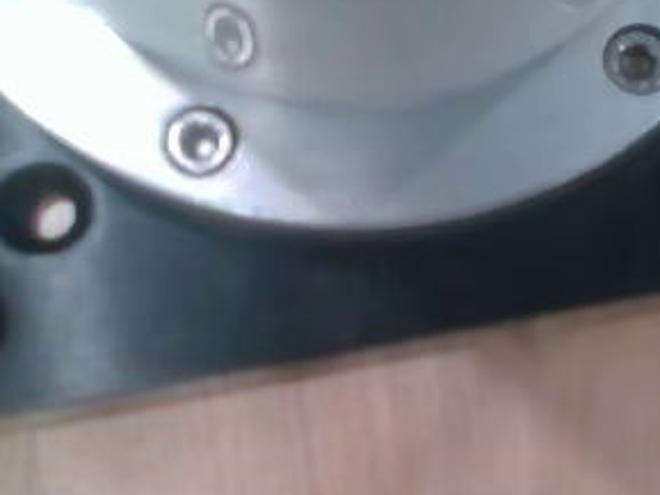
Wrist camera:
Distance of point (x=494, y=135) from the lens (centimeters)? roughly 16.4 centimeters
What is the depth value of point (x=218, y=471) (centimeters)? roughly 17.6 centimeters
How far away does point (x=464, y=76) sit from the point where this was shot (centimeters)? roughly 16.3 centimeters
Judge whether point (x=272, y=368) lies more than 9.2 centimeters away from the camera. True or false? true
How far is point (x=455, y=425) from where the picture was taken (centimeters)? roughly 17.4 centimeters
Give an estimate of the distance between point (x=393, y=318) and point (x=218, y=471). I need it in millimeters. roughly 29 millimeters
